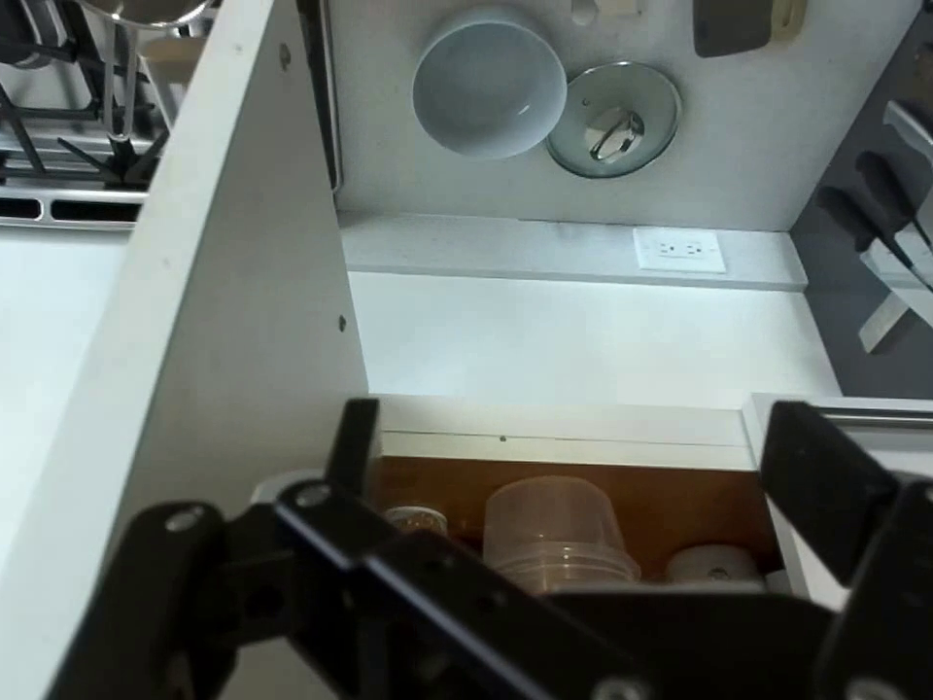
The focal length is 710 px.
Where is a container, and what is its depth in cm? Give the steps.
Position in the image: (554, 524)
Opposite edges: (483, 540), (618, 526)
Size in pixels = √((618 − 483)² + (540 − 526)²) = 136 px
Actual size ≈ 9.5 cm
Distance from the camera = focal length × actual size ÷ size in pixels = 710 × 9.5 ÷ 136 = 49.6 cm
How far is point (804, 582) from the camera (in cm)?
44.3
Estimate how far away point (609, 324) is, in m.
0.972
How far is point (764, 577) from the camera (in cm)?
61.9
